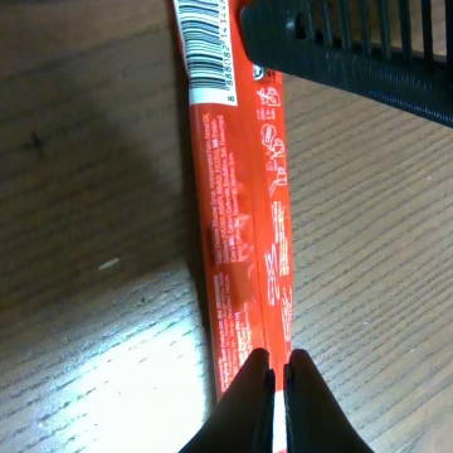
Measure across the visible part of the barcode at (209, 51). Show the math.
True size ≈ 1.3 cm
Edge pixels: (185, 54), (232, 50)
Size in pixels = sqrt((232 - 185)^2 + (54 - 50)^2) = 47 px
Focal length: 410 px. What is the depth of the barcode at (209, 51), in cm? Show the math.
Distance = focal length * true size / size in pixels = 410 * 1.3 / 47 = 11.3 cm
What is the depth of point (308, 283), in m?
0.14
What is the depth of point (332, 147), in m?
0.14
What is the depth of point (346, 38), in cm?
9.8
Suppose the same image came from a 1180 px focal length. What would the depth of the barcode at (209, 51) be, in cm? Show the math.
Distance = focal length * true size / size in pixels = 1180 * 1.3 / 47 = 32.6 cm
